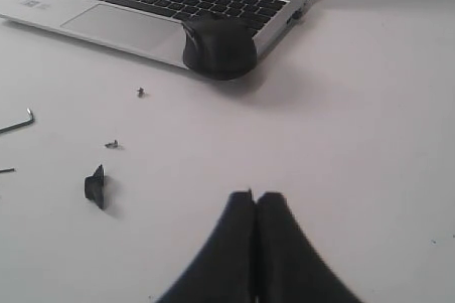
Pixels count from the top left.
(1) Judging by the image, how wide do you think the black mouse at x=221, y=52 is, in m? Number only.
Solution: 0.065
